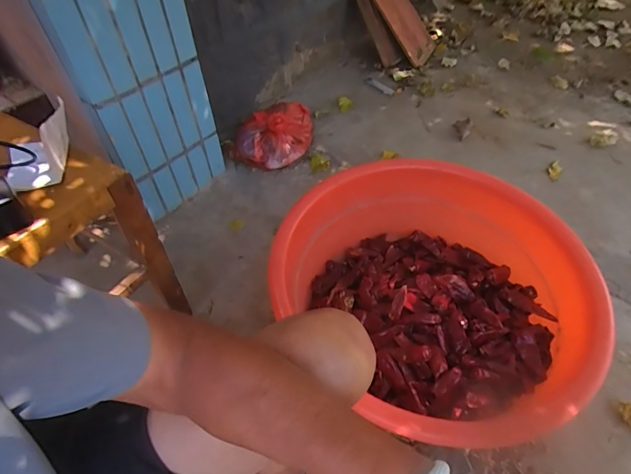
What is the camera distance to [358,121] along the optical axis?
4.169ft

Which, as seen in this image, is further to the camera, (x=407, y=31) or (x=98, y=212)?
(x=407, y=31)

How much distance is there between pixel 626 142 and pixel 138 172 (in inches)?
55.04

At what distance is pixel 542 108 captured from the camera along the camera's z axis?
4.204 feet

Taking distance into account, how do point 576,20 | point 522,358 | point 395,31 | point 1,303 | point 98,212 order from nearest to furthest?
point 1,303 < point 98,212 < point 522,358 < point 395,31 < point 576,20

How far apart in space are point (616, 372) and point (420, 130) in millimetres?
813

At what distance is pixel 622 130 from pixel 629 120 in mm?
67

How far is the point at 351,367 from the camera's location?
336 millimetres

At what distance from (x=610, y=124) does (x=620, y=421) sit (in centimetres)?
92.8

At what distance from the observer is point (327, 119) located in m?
1.293

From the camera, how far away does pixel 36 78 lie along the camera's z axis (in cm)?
95.4

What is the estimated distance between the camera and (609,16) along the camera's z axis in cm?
158.4

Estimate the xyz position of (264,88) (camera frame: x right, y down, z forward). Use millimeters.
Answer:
(-170, -497, 1291)

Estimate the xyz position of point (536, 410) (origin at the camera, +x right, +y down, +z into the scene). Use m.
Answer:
(0.310, 0.243, 0.540)

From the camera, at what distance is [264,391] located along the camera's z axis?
26.9 cm

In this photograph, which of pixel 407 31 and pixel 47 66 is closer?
pixel 47 66

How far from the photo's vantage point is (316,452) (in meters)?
0.246

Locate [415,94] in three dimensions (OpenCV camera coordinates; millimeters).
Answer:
(346, -492, 1327)

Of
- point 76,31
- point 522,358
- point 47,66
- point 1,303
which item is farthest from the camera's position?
point 47,66

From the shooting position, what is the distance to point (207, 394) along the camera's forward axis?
27.9 centimetres

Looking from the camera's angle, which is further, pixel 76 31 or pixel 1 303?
pixel 76 31

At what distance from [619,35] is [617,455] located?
154.2 cm

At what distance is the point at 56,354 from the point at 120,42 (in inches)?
30.82
